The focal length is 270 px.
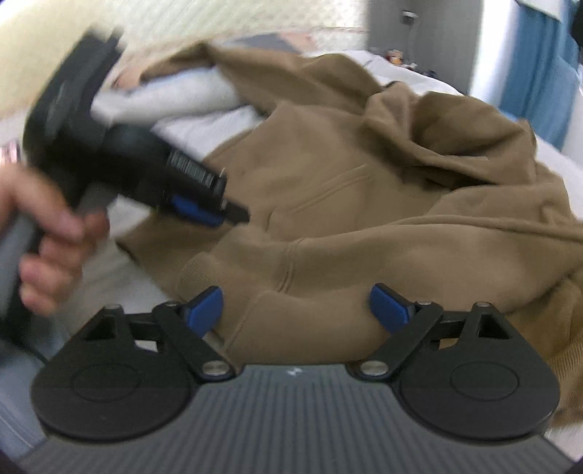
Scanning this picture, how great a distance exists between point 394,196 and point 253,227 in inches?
6.76

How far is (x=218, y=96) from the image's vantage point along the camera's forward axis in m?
0.502

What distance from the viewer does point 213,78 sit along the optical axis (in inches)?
20.09

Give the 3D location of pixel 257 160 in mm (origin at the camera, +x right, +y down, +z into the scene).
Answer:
(-52, -90, 348)

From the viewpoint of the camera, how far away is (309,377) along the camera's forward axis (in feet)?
0.183

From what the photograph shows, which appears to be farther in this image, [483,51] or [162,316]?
[483,51]

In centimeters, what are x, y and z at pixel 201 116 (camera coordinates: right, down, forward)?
(-20.1, -23.7, 51.2)

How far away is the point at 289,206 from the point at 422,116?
0.233 metres

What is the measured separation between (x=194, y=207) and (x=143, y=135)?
0.072 metres

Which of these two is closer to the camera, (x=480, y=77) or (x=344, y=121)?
(x=344, y=121)

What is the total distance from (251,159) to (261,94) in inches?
8.76

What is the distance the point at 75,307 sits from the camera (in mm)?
191

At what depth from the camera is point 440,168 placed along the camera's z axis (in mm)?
324

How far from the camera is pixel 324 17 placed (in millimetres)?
898

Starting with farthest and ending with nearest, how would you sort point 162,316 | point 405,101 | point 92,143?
point 405,101 → point 92,143 → point 162,316

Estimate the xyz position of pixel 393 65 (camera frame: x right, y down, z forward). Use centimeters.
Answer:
(34.4, -58.2, 79.5)

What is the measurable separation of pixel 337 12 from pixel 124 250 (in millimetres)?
1246

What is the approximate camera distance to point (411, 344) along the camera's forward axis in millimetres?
66

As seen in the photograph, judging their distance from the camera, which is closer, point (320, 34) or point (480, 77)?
point (320, 34)

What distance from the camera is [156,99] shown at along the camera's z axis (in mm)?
460

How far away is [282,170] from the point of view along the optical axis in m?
0.335

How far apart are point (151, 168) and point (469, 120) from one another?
1.233 feet

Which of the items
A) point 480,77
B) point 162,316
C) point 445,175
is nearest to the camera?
point 162,316
